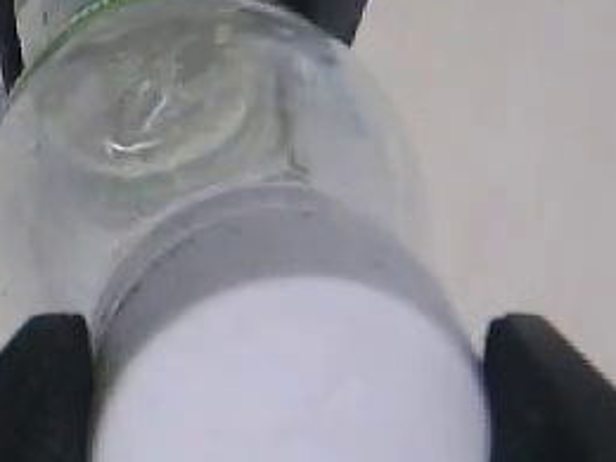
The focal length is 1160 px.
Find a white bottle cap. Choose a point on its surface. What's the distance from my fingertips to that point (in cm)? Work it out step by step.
Where the fingertips would meet: at (291, 407), depth ≈ 12.0 cm
White bottle cap: at (292, 444), depth ≈ 10.1 cm
Forward = object depth − fingertip depth = 10.1 − 12.0 = -1.9 cm
Right of the fingertips ≈ 0.0 cm
Down from the fingertips ≈ -0.2 cm
Distance = √(forward² + right² + down²) = √((-1.9)² + 0.0² + (-0.2)²) = 1.9 cm
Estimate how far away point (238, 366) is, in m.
0.103
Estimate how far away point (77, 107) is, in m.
0.172
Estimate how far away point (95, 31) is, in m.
0.183
